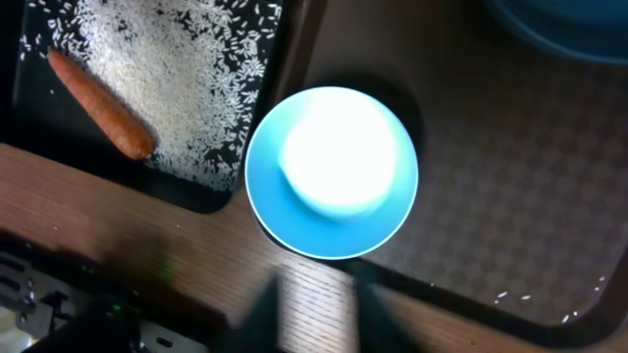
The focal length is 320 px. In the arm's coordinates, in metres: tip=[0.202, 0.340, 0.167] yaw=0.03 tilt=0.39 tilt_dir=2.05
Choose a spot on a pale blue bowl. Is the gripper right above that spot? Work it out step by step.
Pale blue bowl: at (328, 238)
Spot straight below the gripper: (347, 200)
Gap right in the image ≈ -0.013 m
Gap up in the image ≈ -0.027 m
Image right, in the arm's axes = (cos(yaw), sin(yaw)) = (cos(0.03), sin(0.03)) = (1.000, 0.030)
Image up, in the arm's axes = (-sin(yaw), cos(yaw)) = (-0.030, 1.000)
Move = gap right × image right + gap up × image up = -0.013 × (1.000, 0.030) + (-0.027) × (-0.030, 1.000) = (-0.012, -0.027) m
New position = tip + move = (0.202, 0.340) + (-0.012, -0.027) = (0.190, 0.313) m
Distance to move = √((-0.012)² + (-0.027)²) = 0.030 m
Lined up (within 0.02 m)? 0.030 ≥ 0.02, so no
